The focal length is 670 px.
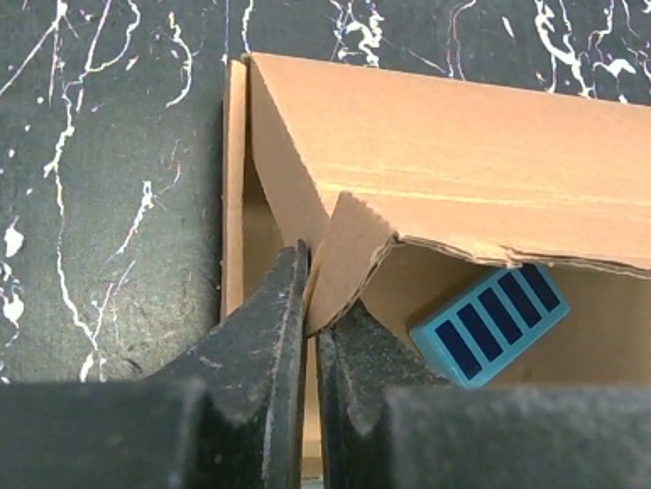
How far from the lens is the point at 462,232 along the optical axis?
10.1 centimetres

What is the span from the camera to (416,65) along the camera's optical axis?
0.280 meters

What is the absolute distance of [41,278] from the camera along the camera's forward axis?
0.216 metres

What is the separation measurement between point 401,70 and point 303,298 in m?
0.181

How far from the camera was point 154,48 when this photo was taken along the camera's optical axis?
246mm

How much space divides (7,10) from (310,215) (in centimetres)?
16.8

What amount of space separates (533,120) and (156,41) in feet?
0.463

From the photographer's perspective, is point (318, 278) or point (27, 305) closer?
point (318, 278)

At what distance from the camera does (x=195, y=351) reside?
0.093 m

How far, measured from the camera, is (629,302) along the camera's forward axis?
281 mm

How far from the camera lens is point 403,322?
0.800ft

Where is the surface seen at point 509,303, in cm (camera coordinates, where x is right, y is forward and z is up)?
(6.8, 24.7, -2.1)

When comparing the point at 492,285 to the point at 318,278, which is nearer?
the point at 318,278

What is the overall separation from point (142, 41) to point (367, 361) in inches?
7.72

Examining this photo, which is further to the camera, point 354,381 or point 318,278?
point 318,278

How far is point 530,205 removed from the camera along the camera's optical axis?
5.01 inches

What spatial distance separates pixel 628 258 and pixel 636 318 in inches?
7.67

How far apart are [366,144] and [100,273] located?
11.3cm

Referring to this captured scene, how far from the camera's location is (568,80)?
0.304 m

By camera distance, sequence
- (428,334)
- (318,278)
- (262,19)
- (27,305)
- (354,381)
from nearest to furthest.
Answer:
(354,381) → (318,278) → (27,305) → (428,334) → (262,19)

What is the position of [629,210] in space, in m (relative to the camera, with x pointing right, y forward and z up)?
(0.063, 0.137, 0.007)

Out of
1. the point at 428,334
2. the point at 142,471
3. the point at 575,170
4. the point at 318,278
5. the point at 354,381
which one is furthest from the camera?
the point at 428,334

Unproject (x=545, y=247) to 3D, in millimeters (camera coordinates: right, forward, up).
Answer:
(34, 102, 0)
